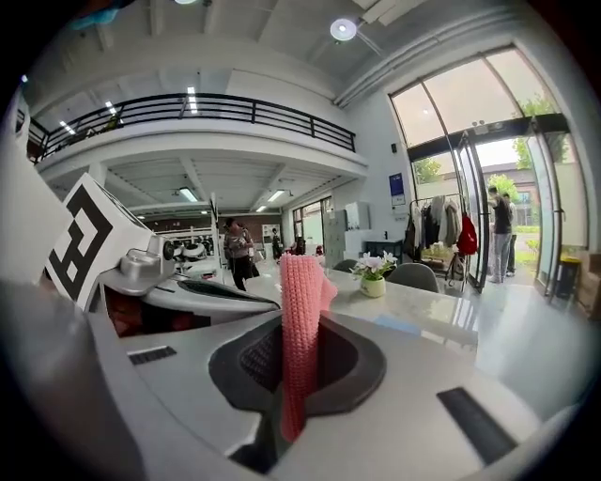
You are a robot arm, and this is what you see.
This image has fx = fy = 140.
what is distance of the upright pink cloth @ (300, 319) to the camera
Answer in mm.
Around 71 mm.
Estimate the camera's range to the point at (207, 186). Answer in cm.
Around 344.5 cm.
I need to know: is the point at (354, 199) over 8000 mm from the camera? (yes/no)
No.
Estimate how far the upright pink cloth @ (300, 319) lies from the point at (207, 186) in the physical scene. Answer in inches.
Around 181.8 in.
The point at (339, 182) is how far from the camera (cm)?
Around 402.8 cm.
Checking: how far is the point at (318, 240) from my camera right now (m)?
Around 5.121 m.
